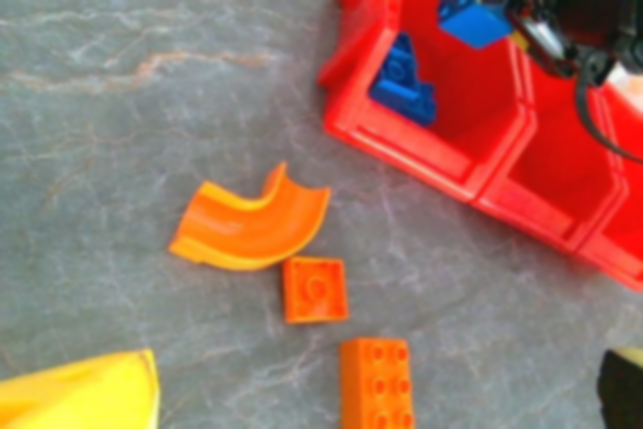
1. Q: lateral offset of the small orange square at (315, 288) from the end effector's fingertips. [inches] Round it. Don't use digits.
Left by one inch.
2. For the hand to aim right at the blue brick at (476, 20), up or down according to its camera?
Up.
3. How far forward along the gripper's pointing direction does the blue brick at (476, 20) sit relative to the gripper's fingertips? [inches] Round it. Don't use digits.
Nine inches.
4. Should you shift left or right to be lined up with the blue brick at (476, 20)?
Right.
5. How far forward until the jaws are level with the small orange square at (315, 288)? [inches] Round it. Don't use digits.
Five inches.
